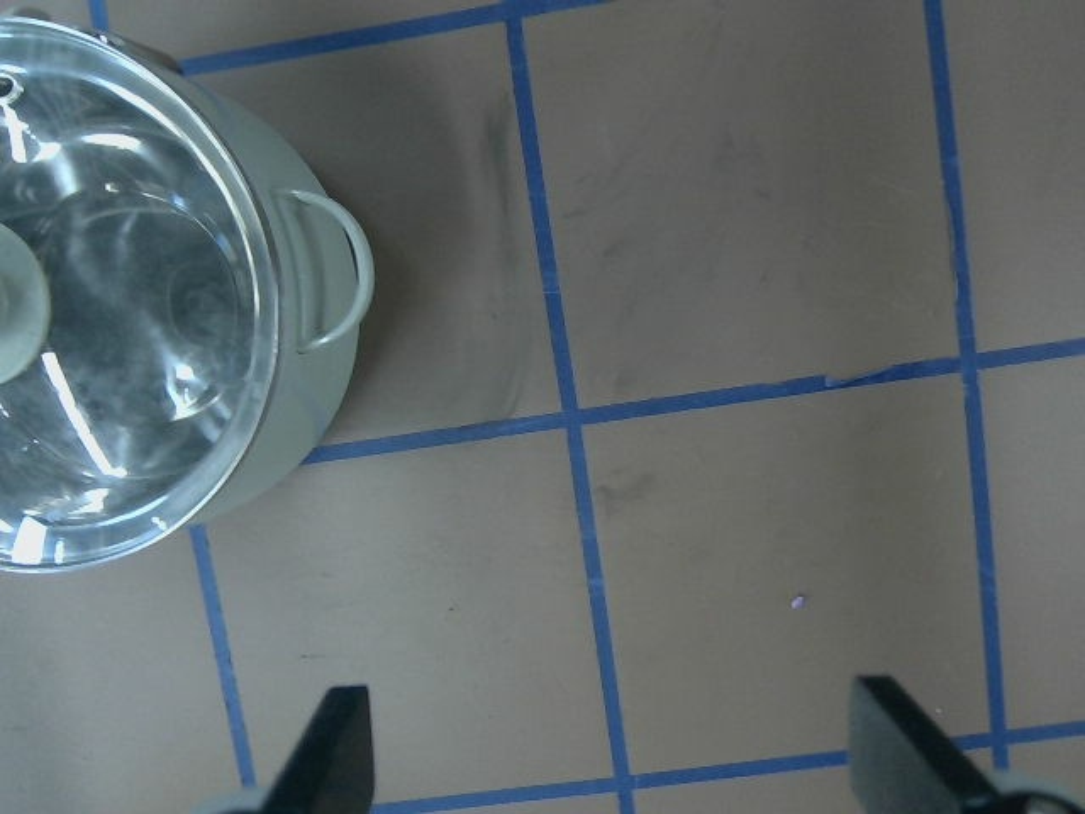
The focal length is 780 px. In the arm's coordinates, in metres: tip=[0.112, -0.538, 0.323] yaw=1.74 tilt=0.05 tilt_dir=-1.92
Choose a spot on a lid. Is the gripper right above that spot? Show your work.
Lid: pixel (138, 278)
Going straight down, the gripper lands at: (593, 467)
Offset right in the picture ≈ -0.252 m
Offset up in the picture ≈ 0.116 m
Picture right, in the arm's axes = (cos(yaw), sin(yaw)) = (cos(1.74), sin(1.74)) = (-0.168, 0.986)
Picture up, in the arm's axes = (-sin(yaw), cos(yaw)) = (-0.986, -0.168)
Move = offset right * picture right + offset up * picture up = -0.252 * (-0.168, 0.986) + 0.116 * (-0.986, -0.168) = (-0.072, -0.268) m
Target = tip + move = (0.112, -0.538) + (-0.072, -0.268) = (0.040, -0.806) m
Distance to move = sqrt((-0.072)^2 + (-0.268)^2) = 0.278 m
Lined up (within 0.02 m)? 0.278 >= 0.02, so no
